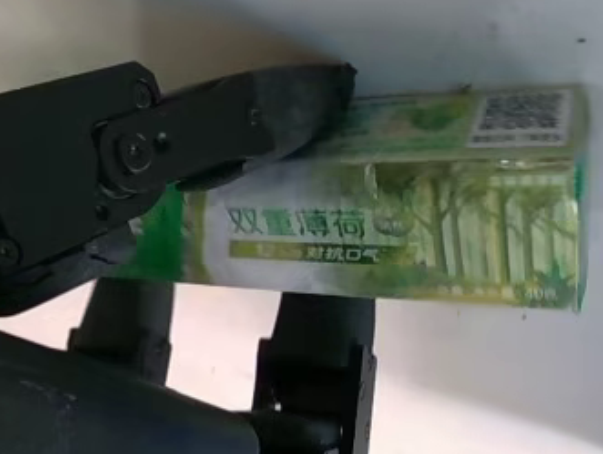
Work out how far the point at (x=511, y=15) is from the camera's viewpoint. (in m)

0.131 meters

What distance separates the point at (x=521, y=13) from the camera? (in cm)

13.0 centimeters

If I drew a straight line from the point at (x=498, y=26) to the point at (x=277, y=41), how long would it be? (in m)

0.043 meters

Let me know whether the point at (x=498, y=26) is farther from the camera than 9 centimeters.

yes

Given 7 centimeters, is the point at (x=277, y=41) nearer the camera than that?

no

